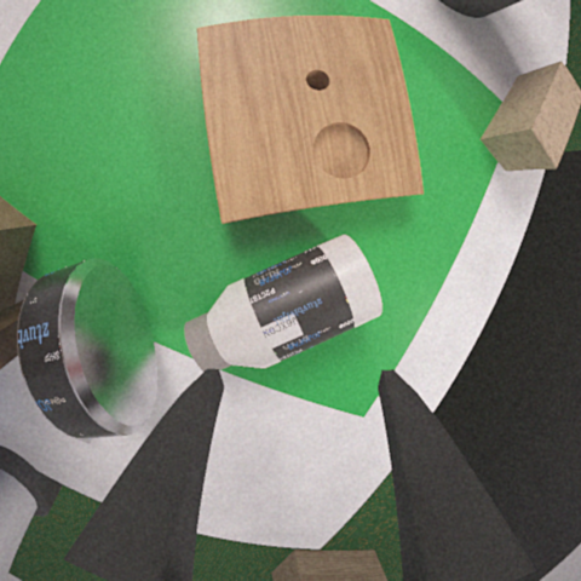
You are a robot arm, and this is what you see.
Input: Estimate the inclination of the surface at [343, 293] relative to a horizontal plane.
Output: About 9 degrees.
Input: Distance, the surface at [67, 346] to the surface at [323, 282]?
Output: About 4.2 in.
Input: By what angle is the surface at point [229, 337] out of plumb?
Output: About 58 degrees.
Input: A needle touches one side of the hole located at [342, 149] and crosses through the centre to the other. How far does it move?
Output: About 1.2 in.
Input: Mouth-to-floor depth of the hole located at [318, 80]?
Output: About 0.8 in.
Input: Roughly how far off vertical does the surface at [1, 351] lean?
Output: About 0 degrees.
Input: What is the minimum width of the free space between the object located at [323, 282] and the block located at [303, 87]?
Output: About 0.6 in.
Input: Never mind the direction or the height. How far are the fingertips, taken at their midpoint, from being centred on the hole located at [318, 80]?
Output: About 5.3 in.
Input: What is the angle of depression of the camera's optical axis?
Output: About 74 degrees.
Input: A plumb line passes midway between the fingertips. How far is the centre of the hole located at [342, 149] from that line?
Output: About 3.9 in.
